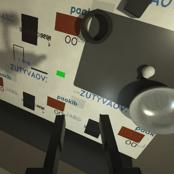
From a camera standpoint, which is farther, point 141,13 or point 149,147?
point 149,147

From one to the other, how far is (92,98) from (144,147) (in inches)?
13.21

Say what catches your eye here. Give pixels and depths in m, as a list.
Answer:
- bulb (147,72): 0.383 m
- bowl (162,110): 0.467 m

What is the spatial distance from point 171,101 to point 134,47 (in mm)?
233

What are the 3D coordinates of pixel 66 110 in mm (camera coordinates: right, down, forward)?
(-105, 118, 605)

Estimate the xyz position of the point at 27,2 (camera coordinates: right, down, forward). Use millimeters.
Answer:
(-224, -317, 398)

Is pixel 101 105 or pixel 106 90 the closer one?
pixel 106 90

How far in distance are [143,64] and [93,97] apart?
9.36 inches

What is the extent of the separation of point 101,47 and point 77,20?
0.12 m

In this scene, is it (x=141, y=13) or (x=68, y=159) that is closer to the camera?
(x=141, y=13)

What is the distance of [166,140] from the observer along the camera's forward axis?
1594mm

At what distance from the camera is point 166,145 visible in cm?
163.0

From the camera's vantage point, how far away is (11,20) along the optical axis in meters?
0.45

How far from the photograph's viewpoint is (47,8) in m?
0.39

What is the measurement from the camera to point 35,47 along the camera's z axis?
1.574ft

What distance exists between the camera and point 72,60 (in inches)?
18.36

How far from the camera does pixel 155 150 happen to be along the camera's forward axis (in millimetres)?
1715

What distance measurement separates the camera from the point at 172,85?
16.45 inches
